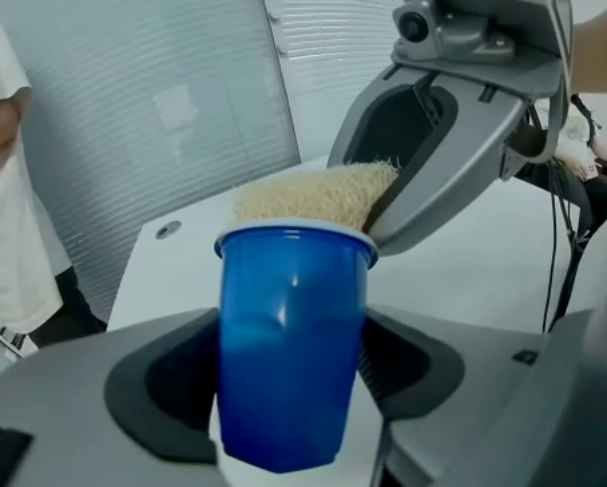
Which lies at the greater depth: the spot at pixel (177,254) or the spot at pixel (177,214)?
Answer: spot at pixel (177,214)
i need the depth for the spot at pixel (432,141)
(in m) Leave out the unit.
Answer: 0.072
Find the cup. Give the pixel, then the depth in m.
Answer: (293,348), 0.074 meters
